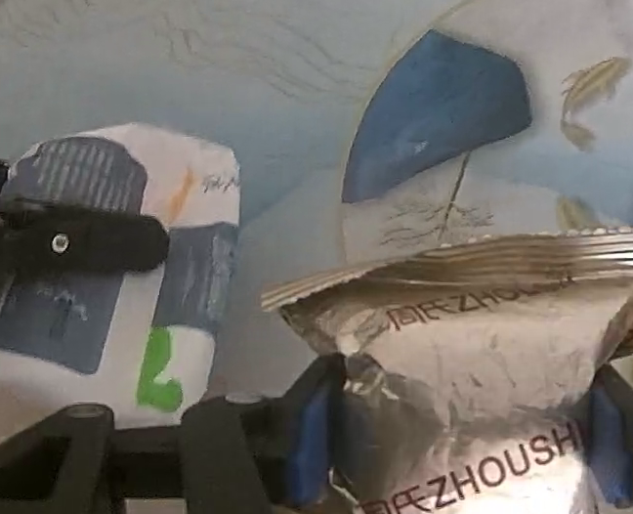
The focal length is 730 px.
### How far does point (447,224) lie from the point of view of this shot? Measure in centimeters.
27.5 cm

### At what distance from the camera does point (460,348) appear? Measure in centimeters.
12.5 cm

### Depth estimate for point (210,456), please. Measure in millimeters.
86 mm

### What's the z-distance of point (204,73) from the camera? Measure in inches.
14.0 in

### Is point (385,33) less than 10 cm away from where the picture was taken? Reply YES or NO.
NO

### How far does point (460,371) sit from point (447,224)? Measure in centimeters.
15.6 cm

